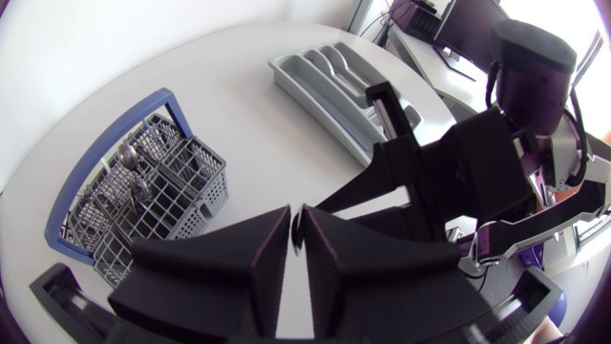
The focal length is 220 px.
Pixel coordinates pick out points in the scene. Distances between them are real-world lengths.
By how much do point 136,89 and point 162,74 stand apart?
0.275ft

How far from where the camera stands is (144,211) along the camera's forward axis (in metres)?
0.201

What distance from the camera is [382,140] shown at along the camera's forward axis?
0.449m

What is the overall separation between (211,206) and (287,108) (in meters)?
0.284

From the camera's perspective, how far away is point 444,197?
10.3cm

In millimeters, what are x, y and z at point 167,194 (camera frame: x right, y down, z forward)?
(-152, 46, 221)

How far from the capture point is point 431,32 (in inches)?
37.30

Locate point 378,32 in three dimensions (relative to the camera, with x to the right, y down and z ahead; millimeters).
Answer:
(569, -860, 1250)

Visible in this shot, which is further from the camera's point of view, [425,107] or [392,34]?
[392,34]

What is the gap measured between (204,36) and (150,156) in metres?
0.530

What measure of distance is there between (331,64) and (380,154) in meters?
0.539

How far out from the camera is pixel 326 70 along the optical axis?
542 millimetres

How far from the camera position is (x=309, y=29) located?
0.717 meters

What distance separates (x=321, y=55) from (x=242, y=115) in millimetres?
267

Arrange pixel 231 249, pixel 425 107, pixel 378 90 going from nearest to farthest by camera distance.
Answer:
pixel 231 249 < pixel 378 90 < pixel 425 107

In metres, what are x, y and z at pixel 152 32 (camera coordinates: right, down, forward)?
(-0.406, -0.349, 0.435)

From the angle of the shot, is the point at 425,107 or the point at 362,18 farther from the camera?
the point at 362,18

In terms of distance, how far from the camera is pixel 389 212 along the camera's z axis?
115 mm

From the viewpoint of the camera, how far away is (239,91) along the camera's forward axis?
0.480 m

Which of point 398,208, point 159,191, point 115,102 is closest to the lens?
point 398,208

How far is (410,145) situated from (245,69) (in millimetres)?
503

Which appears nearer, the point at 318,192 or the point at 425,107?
the point at 318,192

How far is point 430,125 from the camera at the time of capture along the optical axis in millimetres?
582
